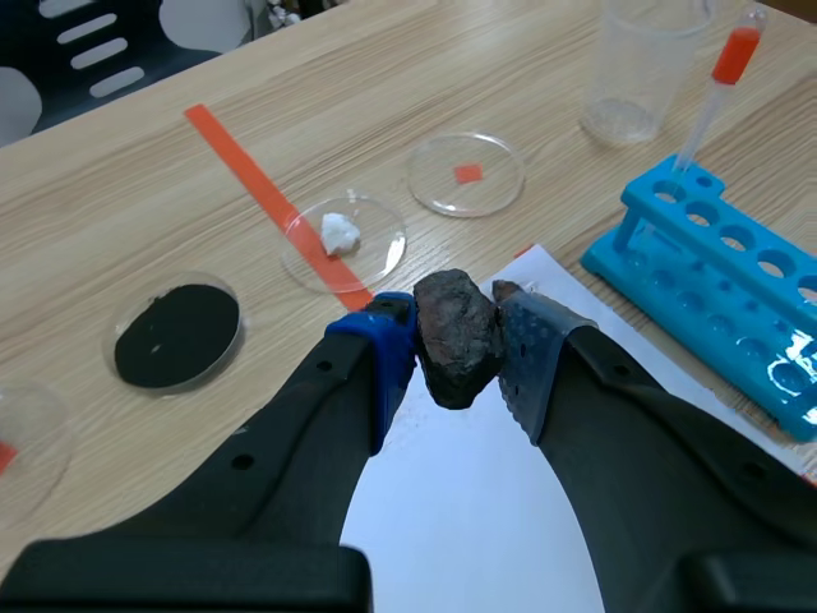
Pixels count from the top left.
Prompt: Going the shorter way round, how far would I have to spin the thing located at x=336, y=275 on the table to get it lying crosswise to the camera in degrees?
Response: 53

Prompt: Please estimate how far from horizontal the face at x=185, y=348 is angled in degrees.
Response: 4

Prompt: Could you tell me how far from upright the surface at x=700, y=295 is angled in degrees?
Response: 78

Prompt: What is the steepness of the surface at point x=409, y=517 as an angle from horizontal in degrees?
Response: 1

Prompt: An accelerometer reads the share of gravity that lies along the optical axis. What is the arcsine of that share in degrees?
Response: 56

